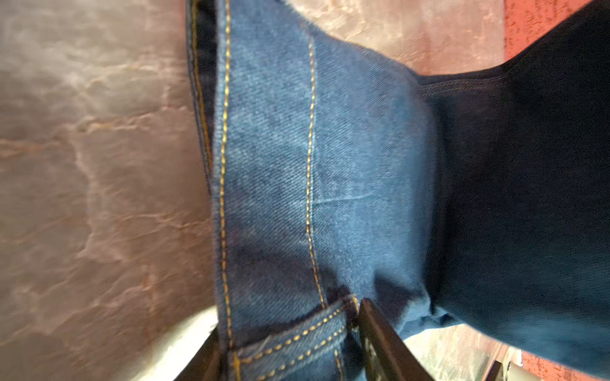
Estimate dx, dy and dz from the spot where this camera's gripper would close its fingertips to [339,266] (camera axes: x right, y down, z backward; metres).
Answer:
(0.017, -0.018, -0.004)

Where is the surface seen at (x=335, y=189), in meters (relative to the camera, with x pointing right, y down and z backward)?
(0.015, 0.000, -0.100)

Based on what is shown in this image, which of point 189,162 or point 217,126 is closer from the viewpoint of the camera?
point 217,126

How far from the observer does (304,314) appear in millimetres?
81

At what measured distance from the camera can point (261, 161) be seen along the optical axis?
0.255 feet

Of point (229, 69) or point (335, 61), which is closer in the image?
point (229, 69)

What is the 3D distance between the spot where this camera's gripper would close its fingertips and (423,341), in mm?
222

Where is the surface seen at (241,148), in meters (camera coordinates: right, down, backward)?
(-0.021, -0.013, -0.074)

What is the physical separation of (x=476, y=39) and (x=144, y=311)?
0.512 m

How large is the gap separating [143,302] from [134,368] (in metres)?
0.025

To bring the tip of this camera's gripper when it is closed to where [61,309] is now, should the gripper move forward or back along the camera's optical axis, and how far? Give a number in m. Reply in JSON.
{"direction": "back", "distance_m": 0.018}

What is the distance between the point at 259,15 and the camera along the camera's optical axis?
75 millimetres

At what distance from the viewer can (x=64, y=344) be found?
76 mm

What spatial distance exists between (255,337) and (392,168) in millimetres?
114

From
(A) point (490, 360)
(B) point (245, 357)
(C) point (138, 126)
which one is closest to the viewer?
(B) point (245, 357)

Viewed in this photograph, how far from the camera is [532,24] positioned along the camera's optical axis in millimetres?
458

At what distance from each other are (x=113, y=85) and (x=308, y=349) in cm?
12.0

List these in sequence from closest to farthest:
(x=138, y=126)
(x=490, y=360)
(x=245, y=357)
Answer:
(x=245, y=357)
(x=138, y=126)
(x=490, y=360)

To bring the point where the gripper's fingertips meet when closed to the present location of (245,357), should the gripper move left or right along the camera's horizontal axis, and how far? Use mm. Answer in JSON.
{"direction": "left", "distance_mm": 17}

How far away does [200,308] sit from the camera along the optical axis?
0.337ft

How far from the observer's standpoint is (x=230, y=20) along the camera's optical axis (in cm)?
7.1

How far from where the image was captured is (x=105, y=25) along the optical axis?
8.3cm

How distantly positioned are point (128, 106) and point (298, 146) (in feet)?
0.233

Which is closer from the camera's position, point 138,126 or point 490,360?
point 138,126

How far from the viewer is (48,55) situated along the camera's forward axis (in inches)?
2.93

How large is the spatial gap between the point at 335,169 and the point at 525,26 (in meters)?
0.677

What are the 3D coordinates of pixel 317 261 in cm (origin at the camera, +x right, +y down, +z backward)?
(0.6, 2.9, -9.2)
